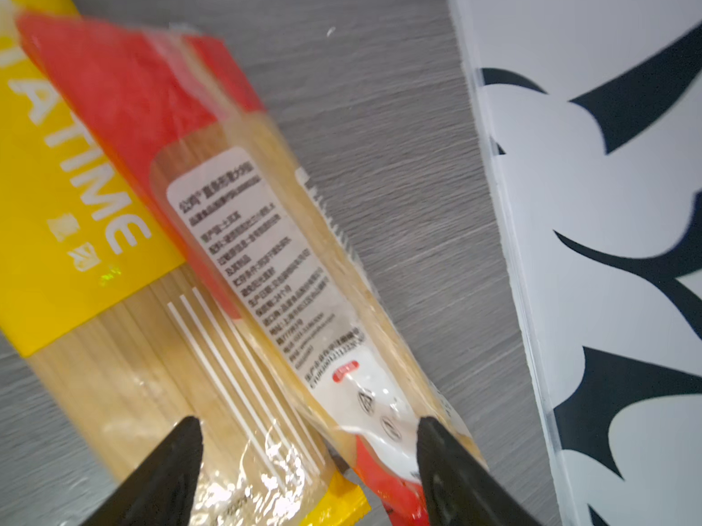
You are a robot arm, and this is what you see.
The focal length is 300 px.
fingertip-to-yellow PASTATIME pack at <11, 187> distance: 134 millimeters
